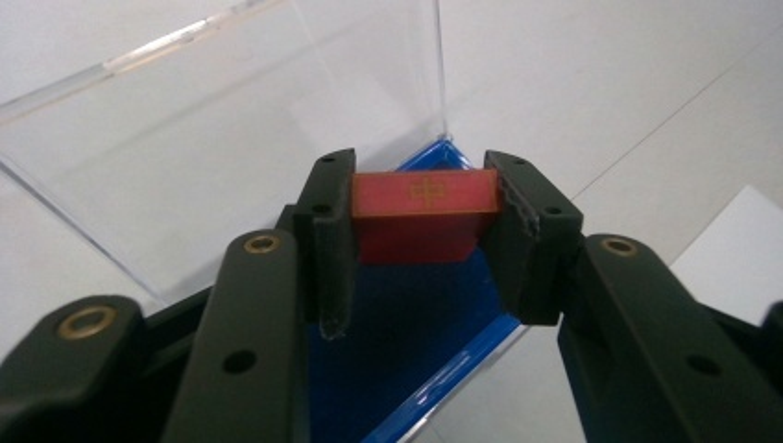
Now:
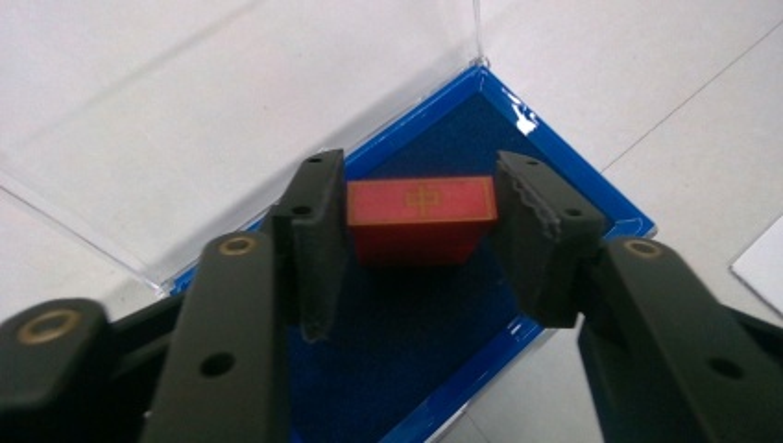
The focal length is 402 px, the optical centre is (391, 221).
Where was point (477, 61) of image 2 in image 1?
[442, 136]
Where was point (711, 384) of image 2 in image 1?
on the gripper
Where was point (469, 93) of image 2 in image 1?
[437, 161]
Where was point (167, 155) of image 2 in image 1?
[180, 199]
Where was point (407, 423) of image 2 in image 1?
[383, 426]
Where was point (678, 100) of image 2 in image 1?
[597, 173]
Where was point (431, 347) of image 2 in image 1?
[403, 364]
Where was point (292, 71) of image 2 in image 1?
[291, 132]
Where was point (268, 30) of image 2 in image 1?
[272, 97]
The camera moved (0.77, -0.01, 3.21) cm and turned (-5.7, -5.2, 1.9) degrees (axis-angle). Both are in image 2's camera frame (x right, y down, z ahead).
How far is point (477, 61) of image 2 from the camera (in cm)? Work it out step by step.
Match in image 1: (442, 136)
Lens distortion: small
Corrected for the turn = (442, 136) rotated by (5.7, 5.2, -1.9) degrees = (478, 89)
Disparity in y = 89 - 61 = 28 px
Pixels from centre = 89 - 221 = -132 px
Depth = (focal length * move down - pixels from centre * move ahead) / disparity = (402 * (-0.01) - (-132) * 3.21) / 28 = (-4.02 - (-423.72)) / 28 = 419.7 / 28 = 15.0 cm
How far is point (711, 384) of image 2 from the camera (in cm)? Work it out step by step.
Match in image 1: it moves with the camera, so can't triangulate
Estimated depth ~ 4.7 cm
